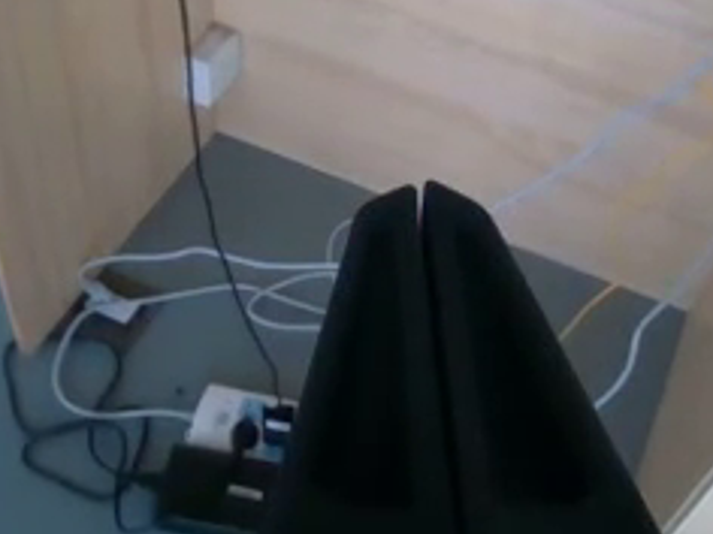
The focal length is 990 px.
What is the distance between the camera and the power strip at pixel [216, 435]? That's 113 cm.
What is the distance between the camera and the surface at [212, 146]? That's 140 cm.
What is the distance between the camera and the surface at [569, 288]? That's 132 cm.
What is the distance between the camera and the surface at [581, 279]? That's 133 cm.
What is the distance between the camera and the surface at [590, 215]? That's 127 cm.
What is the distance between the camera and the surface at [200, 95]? That's 126 cm.
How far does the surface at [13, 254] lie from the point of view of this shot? Its depth is about 107 cm.
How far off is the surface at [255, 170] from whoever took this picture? Depth: 138 cm.
